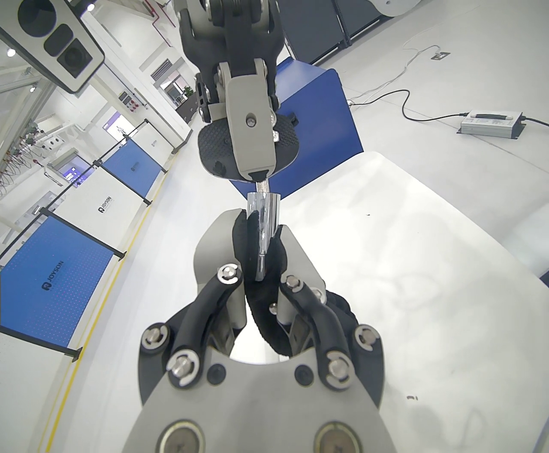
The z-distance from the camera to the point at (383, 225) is 0.40 meters.
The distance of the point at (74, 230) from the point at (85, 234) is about 0.15 meters.
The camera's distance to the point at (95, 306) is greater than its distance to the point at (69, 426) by 1.11 meters.
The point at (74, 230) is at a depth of 2.71 meters.
